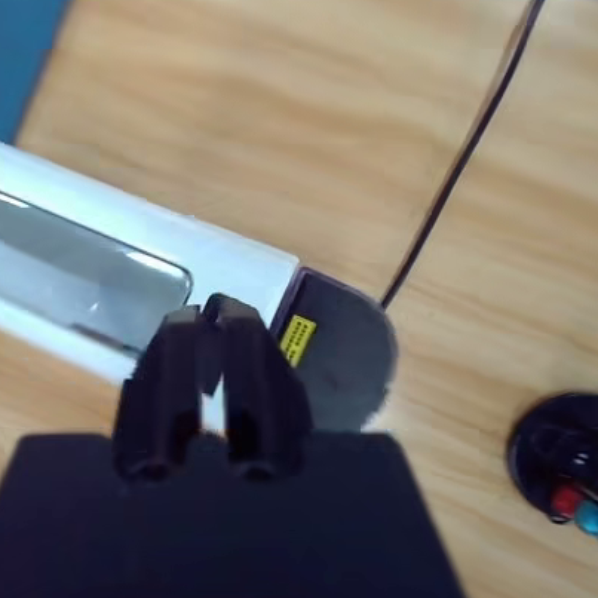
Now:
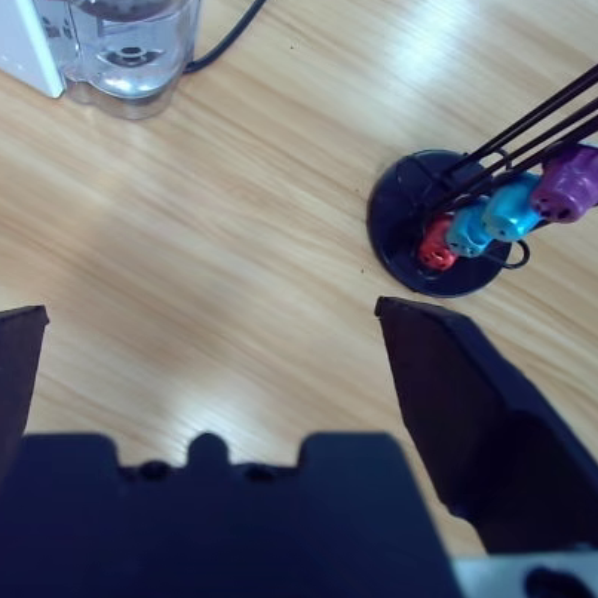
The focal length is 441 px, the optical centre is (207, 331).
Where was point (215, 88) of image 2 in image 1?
hidden
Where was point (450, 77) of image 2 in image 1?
[590, 317]
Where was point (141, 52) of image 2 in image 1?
hidden
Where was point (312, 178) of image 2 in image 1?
[454, 424]
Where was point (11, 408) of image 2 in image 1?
on the gripper
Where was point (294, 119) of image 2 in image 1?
[435, 375]
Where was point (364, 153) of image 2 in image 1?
[502, 399]
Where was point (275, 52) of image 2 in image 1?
[415, 319]
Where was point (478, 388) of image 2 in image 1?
on the gripper
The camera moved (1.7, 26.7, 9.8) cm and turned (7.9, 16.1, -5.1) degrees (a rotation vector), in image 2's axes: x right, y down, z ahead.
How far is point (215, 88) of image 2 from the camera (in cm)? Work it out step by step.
In image 1: hidden, so can't triangulate
Depth ≈ 32.2 cm
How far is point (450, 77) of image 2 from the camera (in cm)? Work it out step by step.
In image 1: (590, 317)
Lens distortion: small
Corrected for the turn = (590, 317) rotated by (-7.9, -16.1, 5.1) degrees = (411, 399)
Disparity in y = 399 - 77 = 322 px
Pixels from centre = 399 - 331 = 68 px
Depth = (focal length * move down - pixels from centre * move ahead) / disparity = (441 * 26.7 - 68 * 9.8) / 322 = (11774.7 - 666.4) / 322 = 11108.3 / 322 = 34.5 cm
